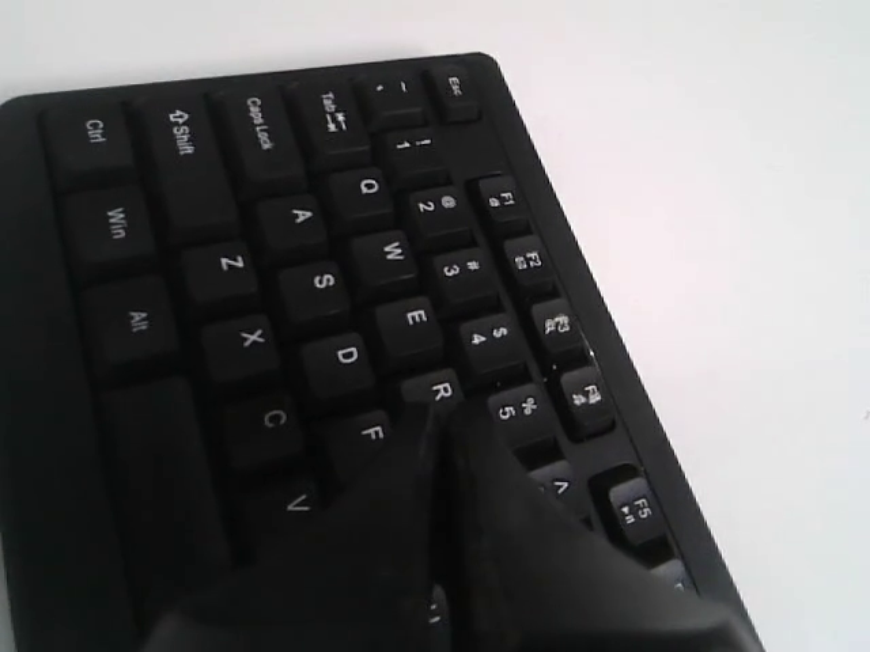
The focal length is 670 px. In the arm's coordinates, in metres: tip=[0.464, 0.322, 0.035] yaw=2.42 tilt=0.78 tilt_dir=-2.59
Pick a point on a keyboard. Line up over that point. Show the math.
Keyboard: at (273, 272)
Going straight down, the gripper lands at: (401, 501)
Error right in the image ≈ -0.033 m
Error up in the image ≈ 0.051 m
Image right, in the arm's axes = (cos(yaw), sin(yaw)) = (cos(2.42), sin(2.42)) = (-0.751, 0.661)
Image up, in the arm's axes = (-sin(yaw), cos(yaw)) = (-0.661, -0.751)
Move = error right × image right + error up × image up = -0.033 × (-0.751, 0.661) + 0.051 × (-0.661, -0.751) = (-0.009, -0.060) m
Goal = tip + move = (0.464, 0.322) + (-0.009, -0.060) = (0.455, 0.262) m
Length of the move = √((-0.009)² + (-0.060)²) = 0.061 m
Lined up to begin with (within 0.02 m)? 0.061 ≥ 0.02, so no
